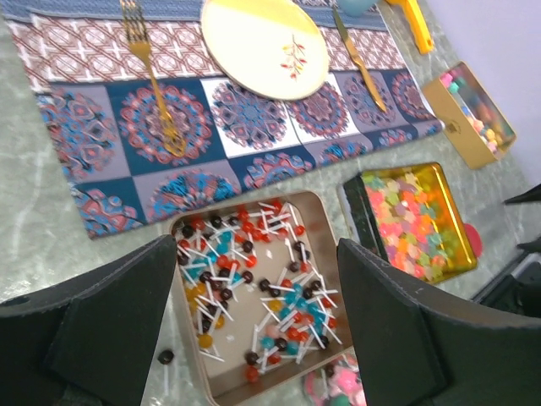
Prompt: Along the approach vector, what's the offset from the TCP to the plate seen at (267, 46)? Tell me briefly.
Response: Something like 42.2 centimetres.

